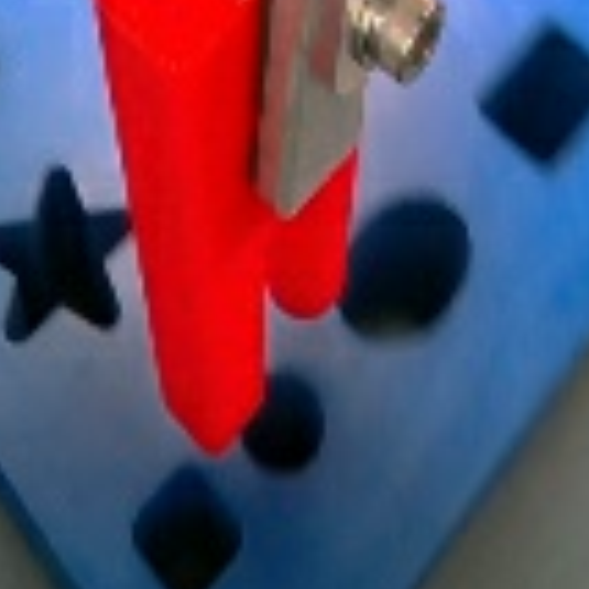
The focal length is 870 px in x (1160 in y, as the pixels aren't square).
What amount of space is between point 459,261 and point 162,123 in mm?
153

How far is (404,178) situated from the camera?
259 millimetres

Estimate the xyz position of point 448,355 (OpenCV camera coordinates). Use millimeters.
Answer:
(40, 12, 237)

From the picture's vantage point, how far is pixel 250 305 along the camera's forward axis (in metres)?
0.164

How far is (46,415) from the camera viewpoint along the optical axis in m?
0.218

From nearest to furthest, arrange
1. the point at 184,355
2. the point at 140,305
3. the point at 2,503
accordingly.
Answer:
the point at 184,355, the point at 140,305, the point at 2,503

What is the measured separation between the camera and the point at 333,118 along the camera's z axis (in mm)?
132

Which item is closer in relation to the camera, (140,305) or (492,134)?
(140,305)

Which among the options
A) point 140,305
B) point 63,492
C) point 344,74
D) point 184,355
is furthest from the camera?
point 140,305

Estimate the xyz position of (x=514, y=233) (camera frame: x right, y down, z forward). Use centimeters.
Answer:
(6.2, -1.3, 25.5)

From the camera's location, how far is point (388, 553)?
0.213 metres

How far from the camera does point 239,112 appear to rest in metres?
0.129

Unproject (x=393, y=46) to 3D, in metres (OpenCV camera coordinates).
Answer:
(0.012, -0.024, 0.112)

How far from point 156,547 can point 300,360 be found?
5.5 centimetres

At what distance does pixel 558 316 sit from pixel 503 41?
76mm

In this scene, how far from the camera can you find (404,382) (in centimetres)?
23.2

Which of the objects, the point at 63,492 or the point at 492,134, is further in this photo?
the point at 492,134

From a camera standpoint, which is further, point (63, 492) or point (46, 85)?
point (46, 85)

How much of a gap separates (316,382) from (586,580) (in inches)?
3.95

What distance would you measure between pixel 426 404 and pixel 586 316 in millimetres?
51

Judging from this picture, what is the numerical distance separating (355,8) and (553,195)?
0.164 meters

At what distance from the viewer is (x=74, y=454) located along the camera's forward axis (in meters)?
0.214

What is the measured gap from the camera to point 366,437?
225 mm
